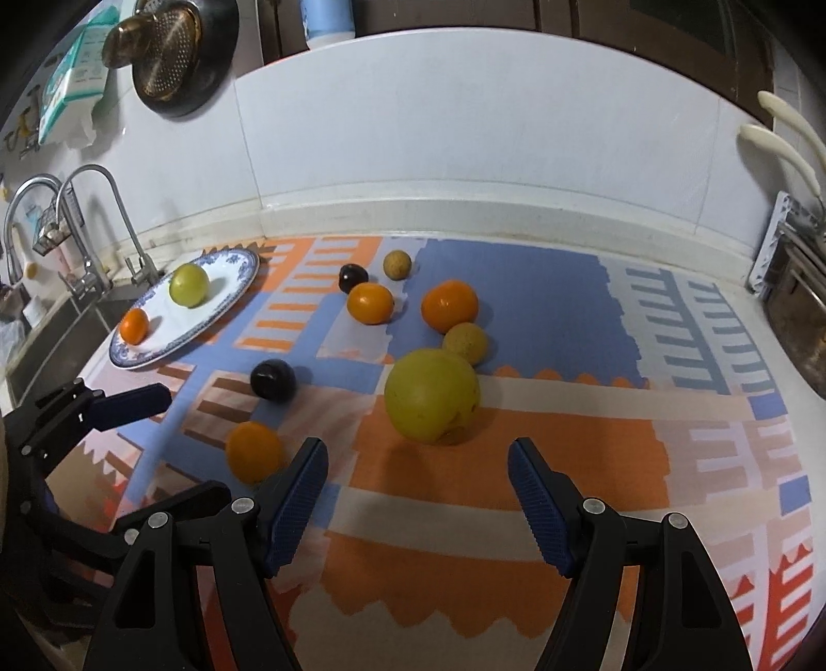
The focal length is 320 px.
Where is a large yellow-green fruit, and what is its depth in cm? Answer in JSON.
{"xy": [431, 390], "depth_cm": 14.4}
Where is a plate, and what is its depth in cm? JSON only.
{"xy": [176, 324], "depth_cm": 27.1}
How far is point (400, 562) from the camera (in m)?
0.12
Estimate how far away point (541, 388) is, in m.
0.19
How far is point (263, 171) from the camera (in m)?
0.34
